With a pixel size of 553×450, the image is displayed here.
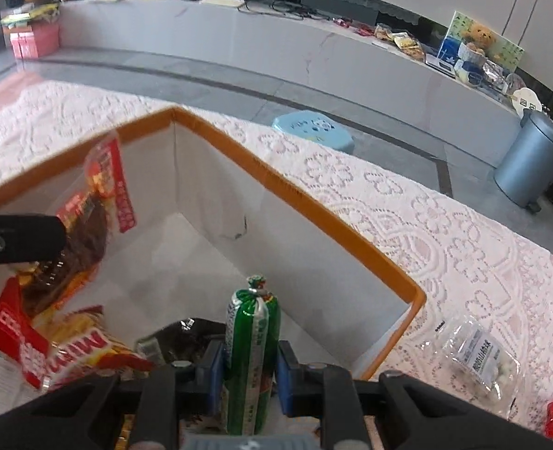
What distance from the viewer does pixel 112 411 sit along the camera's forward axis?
6.8 centimetres

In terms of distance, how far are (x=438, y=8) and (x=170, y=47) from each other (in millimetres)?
1300

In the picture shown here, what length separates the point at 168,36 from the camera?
4.871 ft

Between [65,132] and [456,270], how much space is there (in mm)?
496

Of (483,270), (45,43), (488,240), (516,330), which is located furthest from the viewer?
(45,43)

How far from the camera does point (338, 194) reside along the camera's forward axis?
382 mm

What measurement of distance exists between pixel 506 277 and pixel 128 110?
53.1cm

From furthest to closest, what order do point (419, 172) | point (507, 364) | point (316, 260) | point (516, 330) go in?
point (419, 172) → point (516, 330) → point (507, 364) → point (316, 260)

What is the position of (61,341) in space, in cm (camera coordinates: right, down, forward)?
(-11.8, 6.1, 15.7)

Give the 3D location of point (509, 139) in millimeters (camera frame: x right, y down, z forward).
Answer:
(1067, -420, 1303)

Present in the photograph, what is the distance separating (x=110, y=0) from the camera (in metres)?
1.369

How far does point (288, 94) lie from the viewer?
143.8cm

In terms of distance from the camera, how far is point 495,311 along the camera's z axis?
0.314 meters

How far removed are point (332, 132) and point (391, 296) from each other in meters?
0.854

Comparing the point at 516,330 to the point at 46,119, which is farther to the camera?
the point at 46,119

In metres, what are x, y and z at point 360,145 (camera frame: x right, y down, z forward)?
(0.316, -0.301, 1.259)

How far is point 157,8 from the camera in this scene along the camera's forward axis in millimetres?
1379

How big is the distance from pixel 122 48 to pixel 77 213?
184.3 centimetres

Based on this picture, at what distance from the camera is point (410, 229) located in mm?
369

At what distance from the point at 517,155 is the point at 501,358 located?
4.401ft

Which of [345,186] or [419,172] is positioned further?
[419,172]

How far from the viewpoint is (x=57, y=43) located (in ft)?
5.106

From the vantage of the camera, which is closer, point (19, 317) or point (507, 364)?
point (19, 317)
